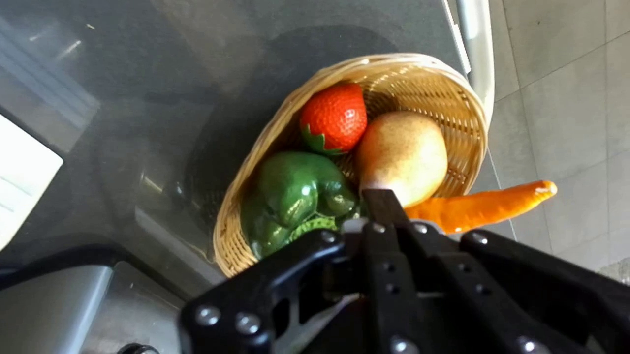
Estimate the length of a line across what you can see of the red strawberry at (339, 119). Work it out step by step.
Physical span ≈ 4.4 cm
Endpoints: (299, 128), (367, 113)
Span in pixels = √((367 − 299)² + (128 − 113)²) = 70 px
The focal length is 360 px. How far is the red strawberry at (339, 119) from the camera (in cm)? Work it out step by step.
Distance from the camera = focal length × physical span / span in pixels = 360 × 4.4 / 70 = 22.6 cm
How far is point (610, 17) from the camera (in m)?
1.216
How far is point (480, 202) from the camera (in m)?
0.228
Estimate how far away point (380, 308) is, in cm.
8.0
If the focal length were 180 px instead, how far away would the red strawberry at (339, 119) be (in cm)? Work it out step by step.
Distance from the camera = focal length × physical span / span in pixels = 180 × 4.4 / 70 = 11.3 cm
